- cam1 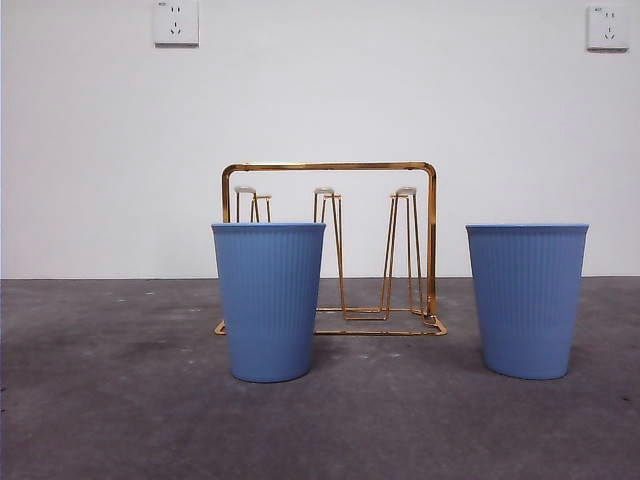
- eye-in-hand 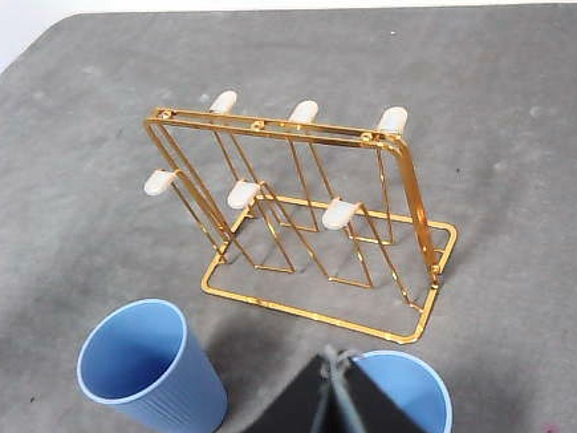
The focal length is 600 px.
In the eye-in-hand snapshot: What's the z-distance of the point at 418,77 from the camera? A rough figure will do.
28 inches
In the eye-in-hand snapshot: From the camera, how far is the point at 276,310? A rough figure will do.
22 inches
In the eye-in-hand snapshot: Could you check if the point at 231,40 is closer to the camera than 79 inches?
yes
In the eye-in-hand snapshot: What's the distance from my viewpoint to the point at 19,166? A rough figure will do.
33 inches
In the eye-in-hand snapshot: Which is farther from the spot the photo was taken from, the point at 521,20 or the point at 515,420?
the point at 521,20
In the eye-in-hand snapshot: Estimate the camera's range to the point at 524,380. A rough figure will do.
17 inches
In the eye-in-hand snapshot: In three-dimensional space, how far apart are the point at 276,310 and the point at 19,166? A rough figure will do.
19 inches
